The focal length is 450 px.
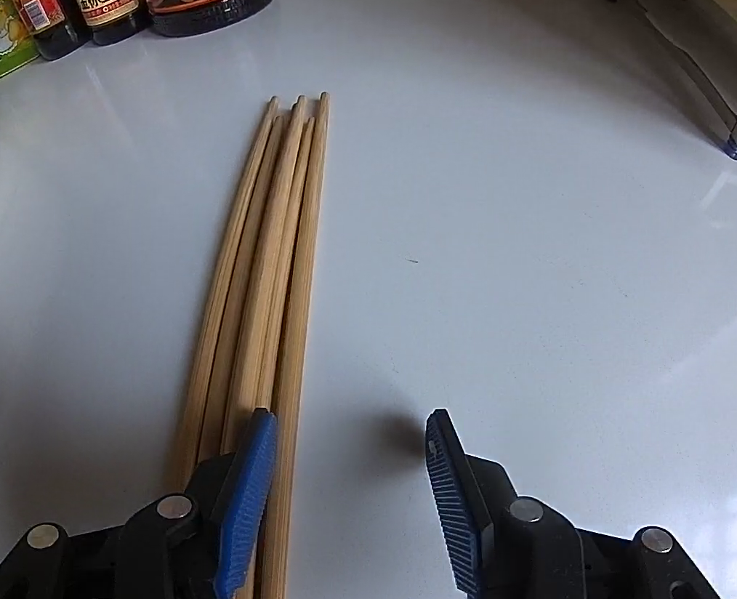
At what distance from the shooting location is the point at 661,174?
7.04 inches

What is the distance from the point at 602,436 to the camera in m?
0.124

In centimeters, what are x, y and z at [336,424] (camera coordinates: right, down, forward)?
(-0.9, 3.8, 13.1)

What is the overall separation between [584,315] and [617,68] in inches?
7.60

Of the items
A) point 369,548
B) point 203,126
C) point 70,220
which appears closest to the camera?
point 369,548

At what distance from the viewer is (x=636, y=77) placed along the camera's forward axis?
0.222 meters

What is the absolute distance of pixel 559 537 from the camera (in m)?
0.067

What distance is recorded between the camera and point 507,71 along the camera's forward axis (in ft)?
0.718

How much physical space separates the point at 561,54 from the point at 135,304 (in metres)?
0.273

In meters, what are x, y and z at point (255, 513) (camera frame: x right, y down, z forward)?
(-0.025, 0.048, 0.091)

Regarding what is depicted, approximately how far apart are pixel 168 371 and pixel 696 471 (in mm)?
187

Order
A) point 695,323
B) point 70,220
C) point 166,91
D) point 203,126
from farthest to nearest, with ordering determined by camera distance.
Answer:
point 166,91, point 203,126, point 70,220, point 695,323

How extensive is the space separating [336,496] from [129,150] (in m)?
0.198

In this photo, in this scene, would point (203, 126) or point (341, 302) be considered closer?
point (341, 302)

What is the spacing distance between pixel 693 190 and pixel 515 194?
0.101 m

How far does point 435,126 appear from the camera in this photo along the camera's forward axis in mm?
194

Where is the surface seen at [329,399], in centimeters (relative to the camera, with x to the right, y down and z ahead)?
(-1.2, 3.1, 13.5)

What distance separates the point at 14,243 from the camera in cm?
17.9

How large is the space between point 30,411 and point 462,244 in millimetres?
180

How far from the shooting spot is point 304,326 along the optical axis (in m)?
0.145

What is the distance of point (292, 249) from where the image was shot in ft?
0.527

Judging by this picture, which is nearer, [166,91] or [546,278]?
[546,278]
